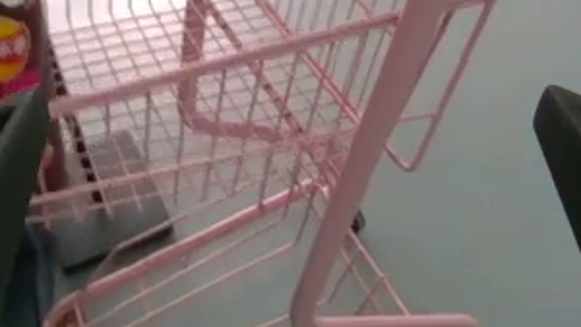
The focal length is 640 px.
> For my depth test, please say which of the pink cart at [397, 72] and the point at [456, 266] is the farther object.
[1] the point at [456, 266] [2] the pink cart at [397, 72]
[1]
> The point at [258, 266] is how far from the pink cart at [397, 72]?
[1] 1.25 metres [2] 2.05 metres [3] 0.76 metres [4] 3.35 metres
[3]
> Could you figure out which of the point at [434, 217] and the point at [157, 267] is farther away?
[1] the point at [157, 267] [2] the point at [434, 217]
[2]
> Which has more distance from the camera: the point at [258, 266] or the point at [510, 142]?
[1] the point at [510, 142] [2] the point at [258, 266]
[1]
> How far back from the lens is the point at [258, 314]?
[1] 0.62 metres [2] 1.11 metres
[2]
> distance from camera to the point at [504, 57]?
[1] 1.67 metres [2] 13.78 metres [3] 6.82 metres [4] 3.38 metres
[1]
